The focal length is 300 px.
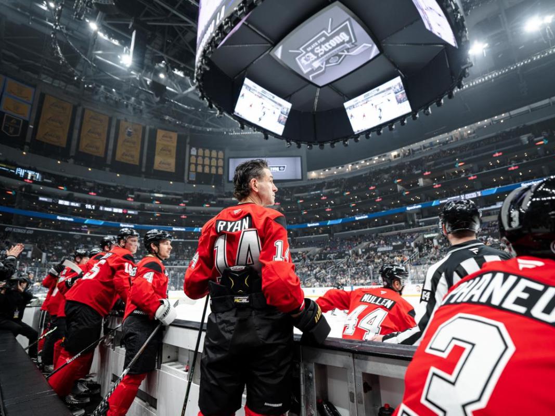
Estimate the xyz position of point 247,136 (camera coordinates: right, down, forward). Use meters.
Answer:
(-3.38, -8.30, 34.70)

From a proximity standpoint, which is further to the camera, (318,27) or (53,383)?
(318,27)

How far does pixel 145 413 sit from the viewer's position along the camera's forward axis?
2.77m

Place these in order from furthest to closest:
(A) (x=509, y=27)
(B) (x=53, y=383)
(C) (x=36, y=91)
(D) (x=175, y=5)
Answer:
(C) (x=36, y=91), (A) (x=509, y=27), (D) (x=175, y=5), (B) (x=53, y=383)

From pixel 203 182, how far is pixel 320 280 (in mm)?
25418

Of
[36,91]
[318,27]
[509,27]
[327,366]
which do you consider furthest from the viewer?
[36,91]

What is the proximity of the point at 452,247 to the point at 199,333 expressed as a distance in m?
1.80

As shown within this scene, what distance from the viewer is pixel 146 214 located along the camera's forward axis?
109ft

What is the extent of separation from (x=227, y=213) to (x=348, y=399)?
1.08 metres

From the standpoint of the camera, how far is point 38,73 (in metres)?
24.7

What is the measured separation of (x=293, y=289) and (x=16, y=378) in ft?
7.80

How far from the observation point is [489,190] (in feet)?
77.7

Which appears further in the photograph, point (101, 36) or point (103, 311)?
point (101, 36)

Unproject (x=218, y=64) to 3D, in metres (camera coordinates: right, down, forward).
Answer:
(-1.03, -2.51, 5.26)

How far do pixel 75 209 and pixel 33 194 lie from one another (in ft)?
11.1

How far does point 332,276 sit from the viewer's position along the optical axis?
14440 millimetres

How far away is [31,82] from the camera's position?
24841 mm

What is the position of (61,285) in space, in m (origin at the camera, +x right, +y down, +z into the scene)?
(-3.36, 1.21, 4.77)

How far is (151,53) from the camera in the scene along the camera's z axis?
13.3 m

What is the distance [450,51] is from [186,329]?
5462 mm

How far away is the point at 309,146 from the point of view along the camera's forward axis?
620 centimetres

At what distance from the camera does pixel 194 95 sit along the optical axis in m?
26.1

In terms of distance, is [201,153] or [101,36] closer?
[101,36]
